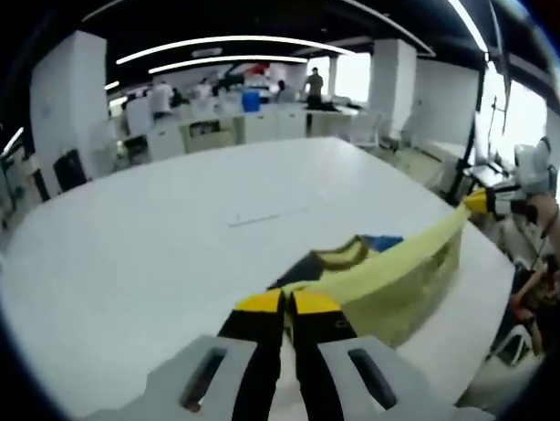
Which sits closer to the camera, the spot at 214,77 or the spot at 327,185, in this frame?
=> spot at 327,185
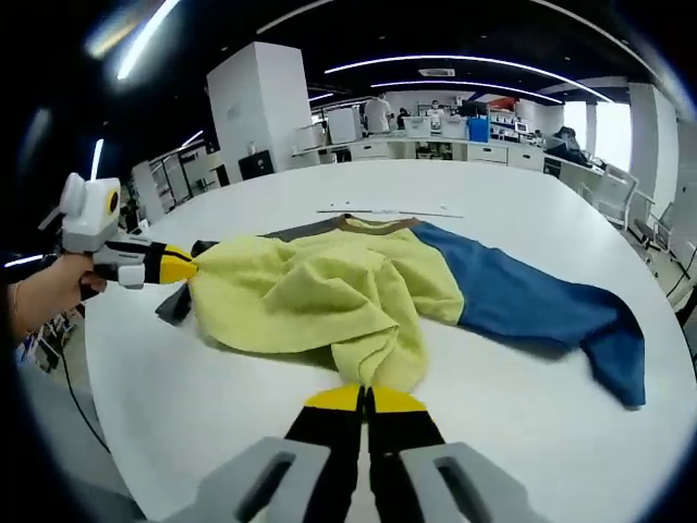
Which sits closer to the camera, the spot at 266,129 or the spot at 419,365, in this frame?
=> spot at 419,365
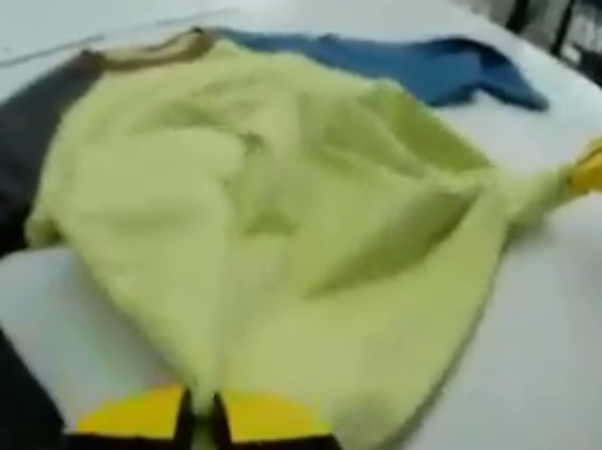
Which sits closer to the camera, the spot at 181,266 or the spot at 390,290, in this frame?
=> spot at 181,266
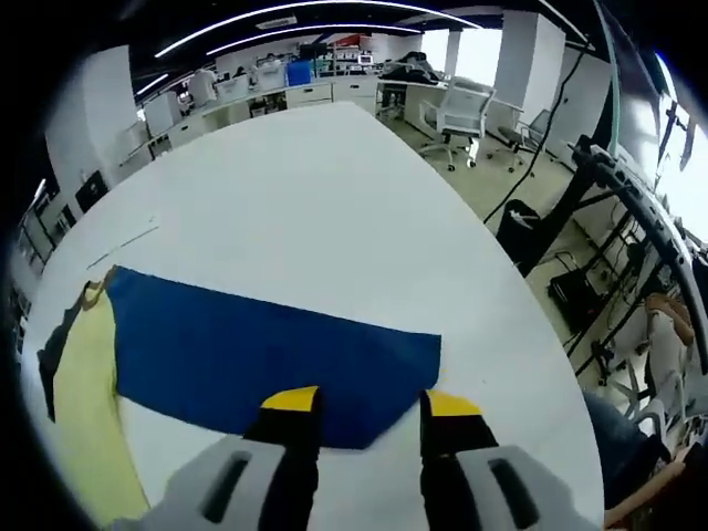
Which sits closer to the camera, the spot at 339,294 or the spot at 298,160, in this frame?
=> spot at 339,294
